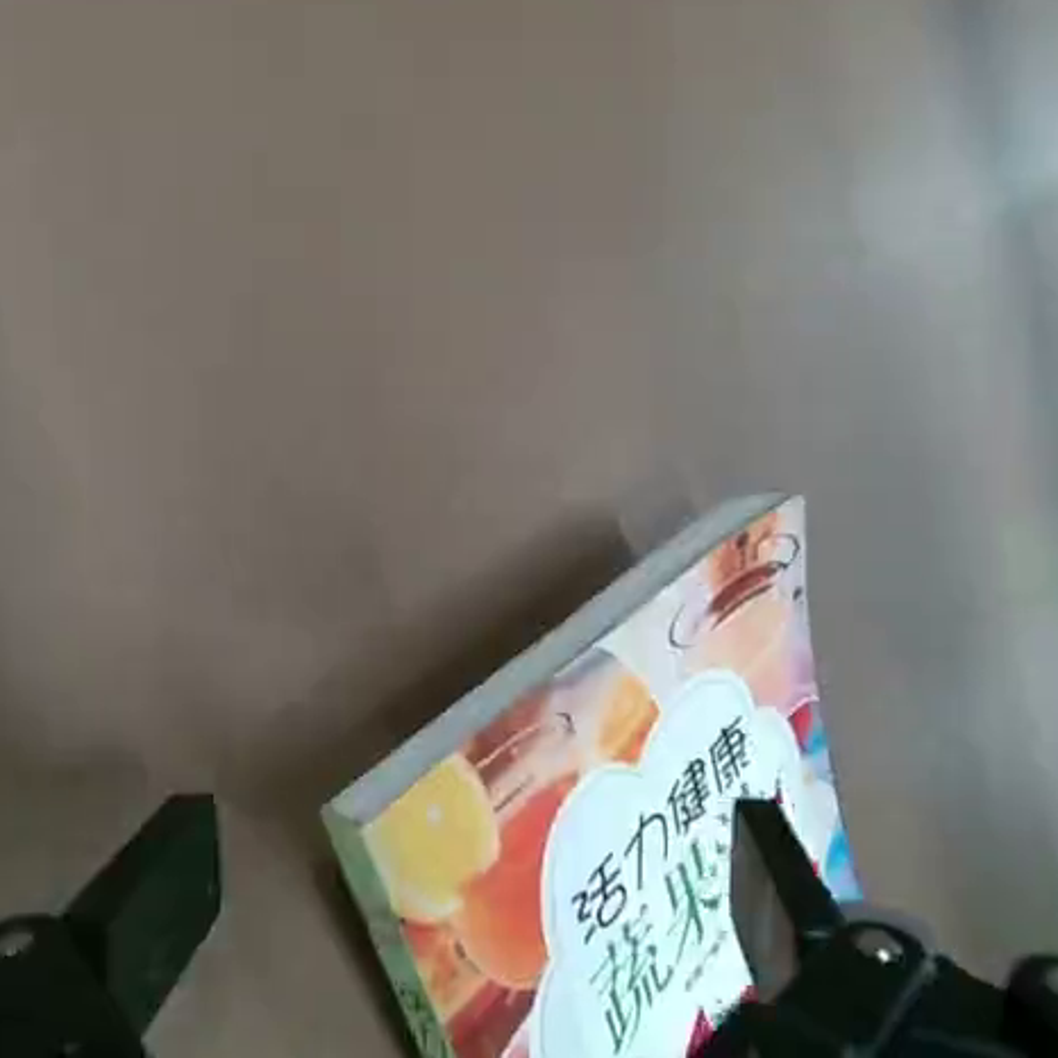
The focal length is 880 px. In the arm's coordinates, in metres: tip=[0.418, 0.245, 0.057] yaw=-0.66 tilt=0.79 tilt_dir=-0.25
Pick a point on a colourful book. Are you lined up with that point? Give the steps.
Colourful book: pixel (534, 852)
Spot straight below the gripper: (379, 792)
Error right in the picture ~ 0.043 m
Error up in the picture ~ -0.017 m
Picture right, in the arm's axes = (cos(yaw), sin(yaw)) = (cos(-0.66), sin(-0.66)) = (0.790, -0.613)
Picture up, in the arm's axes = (-sin(yaw), cos(yaw)) = (0.613, 0.790)
Move = error right * picture right + error up * picture up = 0.043 * (0.790, -0.613) + (-0.017) * (0.613, 0.790) = (0.024, -0.040) m
Target = tip + move = (0.418, 0.245) + (0.024, -0.040) = (0.442, 0.205) m
Distance to move = sqrt(0.024**2 + (-0.040)**2) = 0.047 m
Lined up (within 0.02 m)? 0.047 >= 0.02, so no
